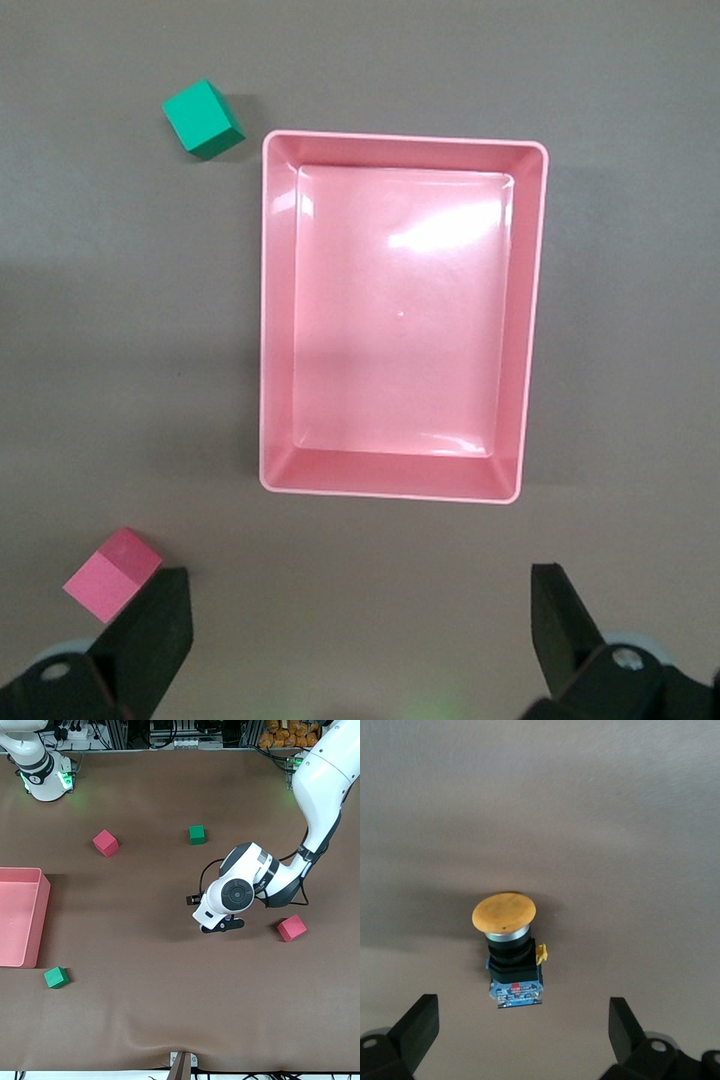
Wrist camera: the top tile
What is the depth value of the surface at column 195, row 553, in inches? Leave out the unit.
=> 26.3
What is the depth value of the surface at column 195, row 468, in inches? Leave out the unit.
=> 25.7
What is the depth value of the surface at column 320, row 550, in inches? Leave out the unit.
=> 25.8
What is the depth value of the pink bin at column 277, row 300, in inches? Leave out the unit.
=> 21.6
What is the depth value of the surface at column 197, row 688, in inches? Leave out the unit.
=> 27.4
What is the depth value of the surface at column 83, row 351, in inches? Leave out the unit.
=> 25.2
